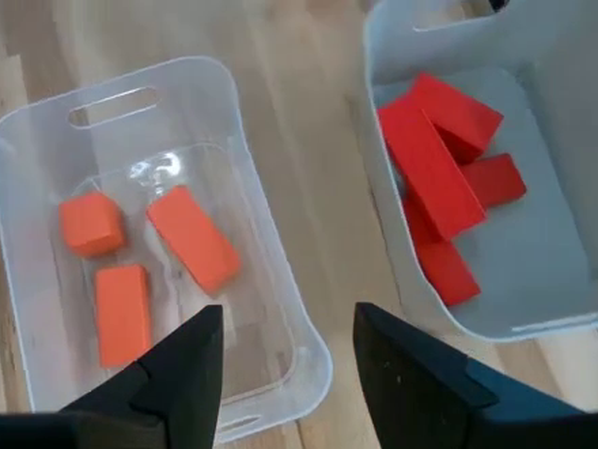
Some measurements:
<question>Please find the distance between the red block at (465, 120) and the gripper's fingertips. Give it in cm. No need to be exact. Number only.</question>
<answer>24</answer>
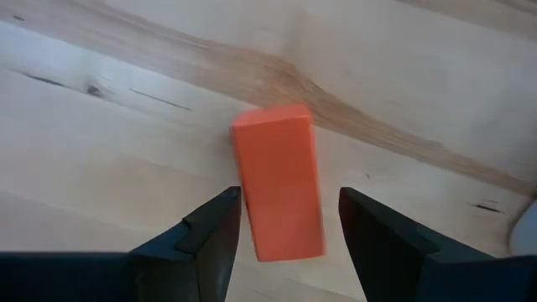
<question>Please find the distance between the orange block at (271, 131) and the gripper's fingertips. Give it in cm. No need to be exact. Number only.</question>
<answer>3</answer>
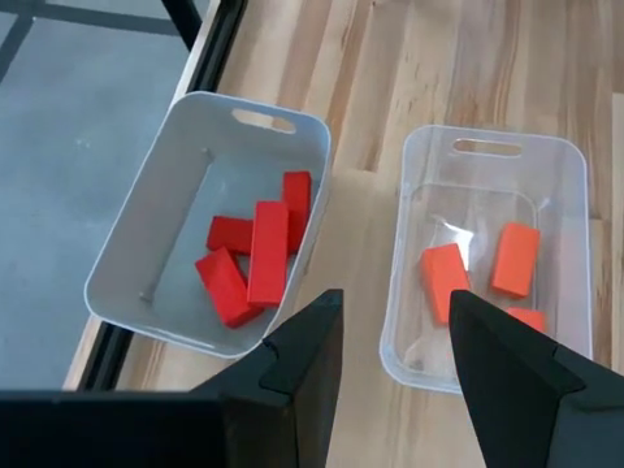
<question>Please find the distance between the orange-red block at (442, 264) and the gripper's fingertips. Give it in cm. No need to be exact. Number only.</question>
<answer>24</answer>
